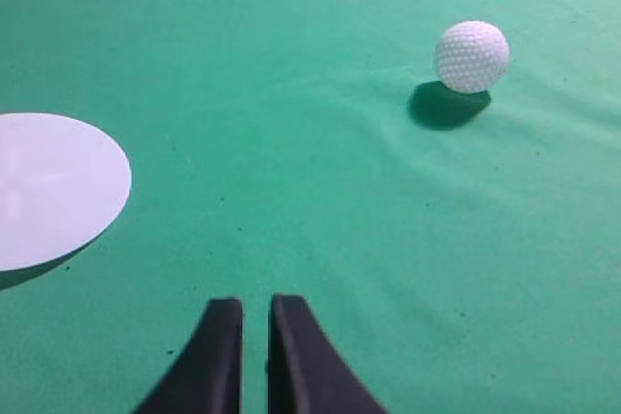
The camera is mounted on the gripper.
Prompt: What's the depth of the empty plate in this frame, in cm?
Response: 34.1

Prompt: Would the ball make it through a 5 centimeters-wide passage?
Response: yes

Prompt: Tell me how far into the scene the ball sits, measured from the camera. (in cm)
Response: 35.6

